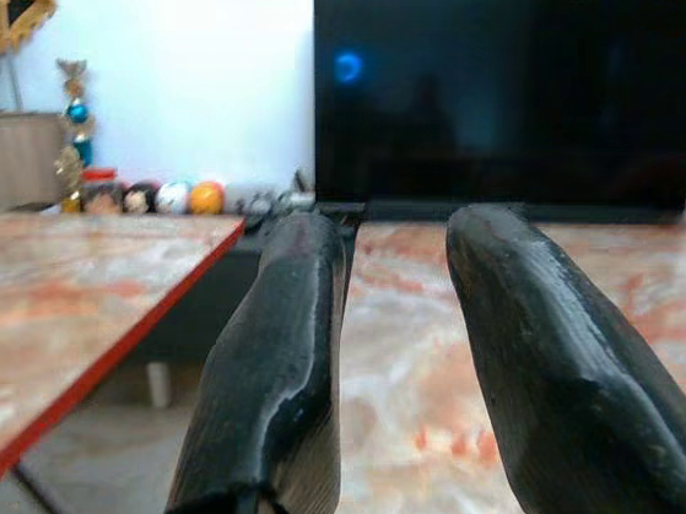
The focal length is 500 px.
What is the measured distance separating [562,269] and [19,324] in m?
0.556

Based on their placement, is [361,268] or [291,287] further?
[361,268]

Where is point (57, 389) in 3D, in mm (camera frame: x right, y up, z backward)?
(-227, -105, -387)

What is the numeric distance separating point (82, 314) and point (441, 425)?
38.8 cm

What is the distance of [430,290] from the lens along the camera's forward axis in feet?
1.922

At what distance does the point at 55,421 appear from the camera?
37.8 cm

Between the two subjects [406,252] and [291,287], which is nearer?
[291,287]

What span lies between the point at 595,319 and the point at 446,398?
331 millimetres

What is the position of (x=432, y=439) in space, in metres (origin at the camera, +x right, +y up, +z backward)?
(0.059, -0.121, -0.331)

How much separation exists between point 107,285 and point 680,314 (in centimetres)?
64.6

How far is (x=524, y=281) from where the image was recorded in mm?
68

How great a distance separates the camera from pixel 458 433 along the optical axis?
13.23 inches

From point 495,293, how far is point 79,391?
1.396 feet

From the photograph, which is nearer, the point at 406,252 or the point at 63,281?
the point at 63,281

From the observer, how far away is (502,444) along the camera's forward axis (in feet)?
0.262

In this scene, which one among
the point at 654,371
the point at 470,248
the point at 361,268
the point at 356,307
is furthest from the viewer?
the point at 361,268

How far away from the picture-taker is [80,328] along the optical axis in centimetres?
48.6

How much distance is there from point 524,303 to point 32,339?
1.691ft

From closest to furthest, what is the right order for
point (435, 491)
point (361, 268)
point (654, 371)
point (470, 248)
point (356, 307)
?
point (654, 371)
point (470, 248)
point (435, 491)
point (356, 307)
point (361, 268)

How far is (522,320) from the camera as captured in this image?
2.59 inches

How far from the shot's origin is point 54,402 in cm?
37.8

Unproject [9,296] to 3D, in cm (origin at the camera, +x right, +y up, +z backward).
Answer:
(-38.6, -4.5, -55.9)

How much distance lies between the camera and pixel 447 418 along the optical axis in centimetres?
35.2
